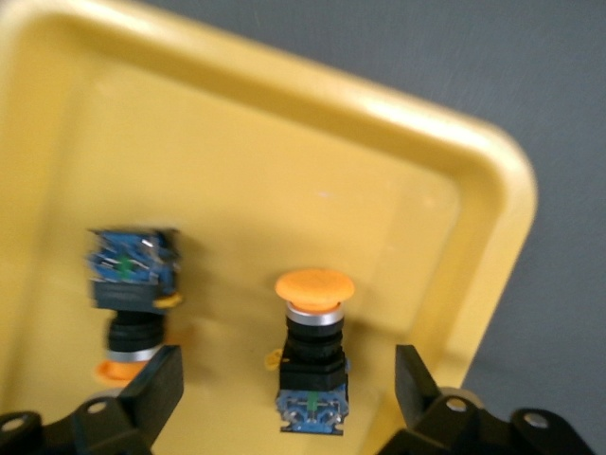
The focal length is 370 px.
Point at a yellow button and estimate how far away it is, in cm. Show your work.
Position in the image: (314, 289)
Opposite edges: (276, 291), (353, 291)
Size in pixels = 353 - 276 = 77 px
Actual size ≈ 3.9 cm
Distance = focal length × actual size / size in pixels = 370 × 3.9 / 77 = 18.7 cm
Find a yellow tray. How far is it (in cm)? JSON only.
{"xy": [146, 118], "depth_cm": 19.8}
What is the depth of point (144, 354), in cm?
18.6
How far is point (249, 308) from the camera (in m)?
0.210
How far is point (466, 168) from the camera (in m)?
0.179
